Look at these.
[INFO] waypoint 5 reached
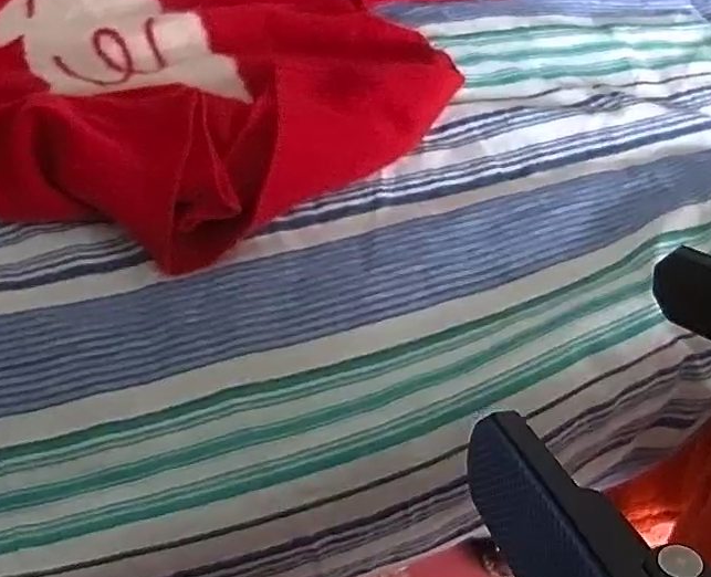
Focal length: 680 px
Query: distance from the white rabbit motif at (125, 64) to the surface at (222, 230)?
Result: 13.2 centimeters
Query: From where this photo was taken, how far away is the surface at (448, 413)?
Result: 30.5 centimeters
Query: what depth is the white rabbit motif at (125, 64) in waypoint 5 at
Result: 36.7 centimeters
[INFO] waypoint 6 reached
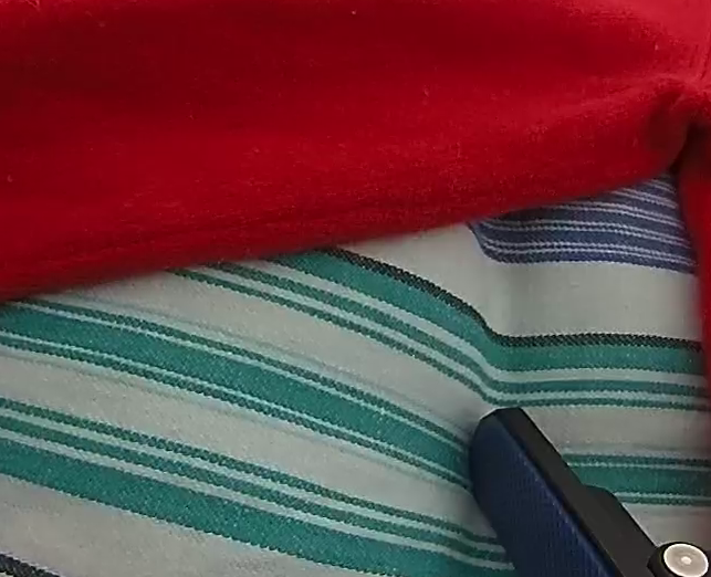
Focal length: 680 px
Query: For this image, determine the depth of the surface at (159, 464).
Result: 8.3 centimeters
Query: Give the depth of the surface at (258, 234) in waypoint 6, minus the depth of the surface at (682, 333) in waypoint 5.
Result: -25.3 centimeters
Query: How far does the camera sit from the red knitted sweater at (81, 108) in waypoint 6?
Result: 9.6 centimeters
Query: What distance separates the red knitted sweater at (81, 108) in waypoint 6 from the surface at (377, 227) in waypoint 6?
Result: 5.0 centimeters
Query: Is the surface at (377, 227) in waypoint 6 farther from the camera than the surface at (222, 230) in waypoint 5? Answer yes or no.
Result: No
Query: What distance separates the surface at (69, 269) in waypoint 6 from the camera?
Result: 9.0 centimeters
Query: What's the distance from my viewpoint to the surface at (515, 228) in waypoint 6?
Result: 11.5 centimeters
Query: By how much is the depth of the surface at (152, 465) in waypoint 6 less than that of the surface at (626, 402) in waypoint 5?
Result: 25.2 centimeters
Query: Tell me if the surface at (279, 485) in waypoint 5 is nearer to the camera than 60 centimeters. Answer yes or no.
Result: Yes
